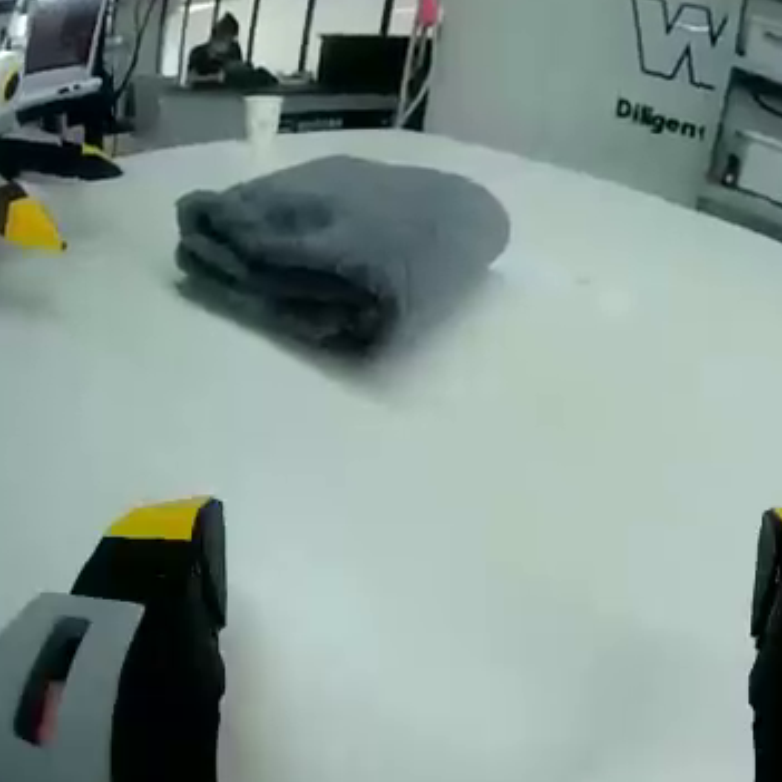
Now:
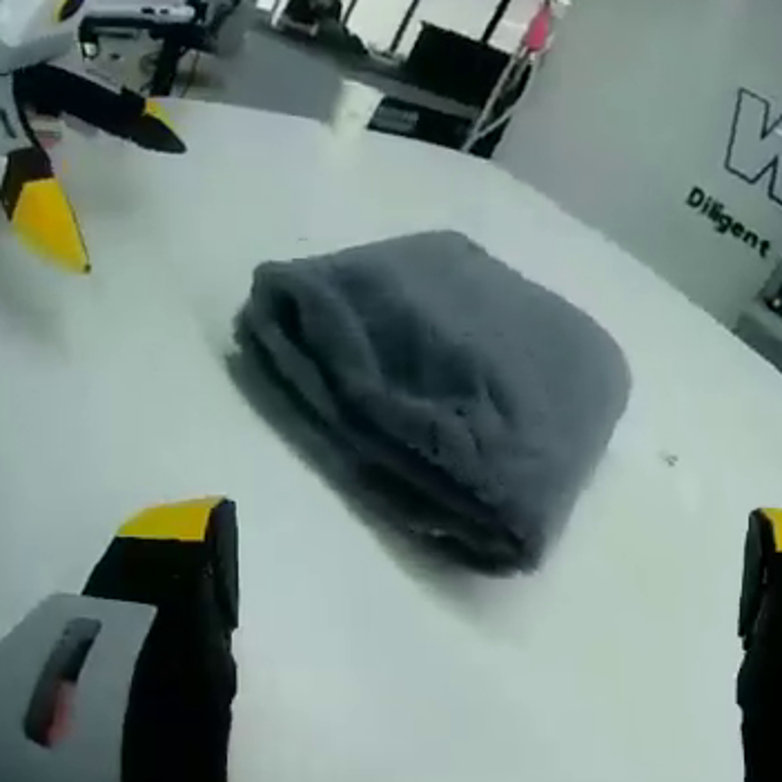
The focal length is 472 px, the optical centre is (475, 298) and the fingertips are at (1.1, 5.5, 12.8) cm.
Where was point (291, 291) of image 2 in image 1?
[203, 208]
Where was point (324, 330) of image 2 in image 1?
[226, 219]
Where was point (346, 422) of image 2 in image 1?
[253, 273]
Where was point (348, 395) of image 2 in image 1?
[251, 254]
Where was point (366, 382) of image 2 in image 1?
[260, 239]
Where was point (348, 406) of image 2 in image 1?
[254, 263]
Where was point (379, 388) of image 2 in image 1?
[272, 240]
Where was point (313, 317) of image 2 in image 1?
[219, 216]
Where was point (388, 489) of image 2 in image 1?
[292, 307]
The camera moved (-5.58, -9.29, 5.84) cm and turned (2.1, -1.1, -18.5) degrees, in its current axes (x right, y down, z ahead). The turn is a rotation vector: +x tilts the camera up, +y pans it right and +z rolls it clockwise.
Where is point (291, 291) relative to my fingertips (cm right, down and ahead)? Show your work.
In image 1: (203, 208)
Lens distortion: too large to triangulate
Depth ≈ 19.5 cm
Right of the camera ≈ -8.0 cm
Down from the camera ≈ -0.3 cm
From the fingertips = (right, down, depth) - fingertips = (-8.0, -0.3, 19.5) - (1.1, 5.5, 12.8) = (-9.1, -5.8, 6.7) cm
Between the fingers? no
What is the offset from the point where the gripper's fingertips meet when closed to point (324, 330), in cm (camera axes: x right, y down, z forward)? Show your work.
In image 1: (226, 219)
Lens distortion: too large to triangulate
Depth ≈ 19.1 cm
Right of the camera ≈ -6.4 cm
Down from the camera ≈ 1.4 cm
From the fingertips = (right, down, depth) - fingertips = (-6.4, 1.4, 19.1) - (1.1, 5.5, 12.8) = (-7.5, -4.1, 6.3) cm
Between the fingers? no
